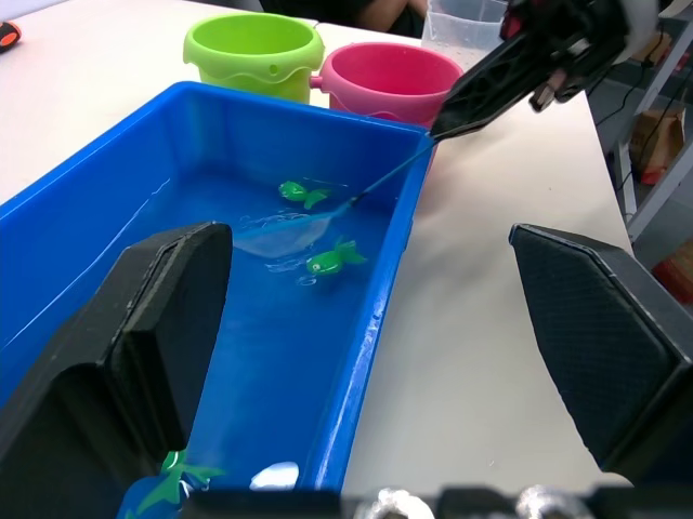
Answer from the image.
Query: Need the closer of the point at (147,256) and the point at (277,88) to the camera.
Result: the point at (147,256)
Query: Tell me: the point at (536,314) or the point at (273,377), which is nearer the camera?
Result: the point at (536,314)
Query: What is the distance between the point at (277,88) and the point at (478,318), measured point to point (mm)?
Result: about 219 mm
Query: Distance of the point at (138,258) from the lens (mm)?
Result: about 67 mm
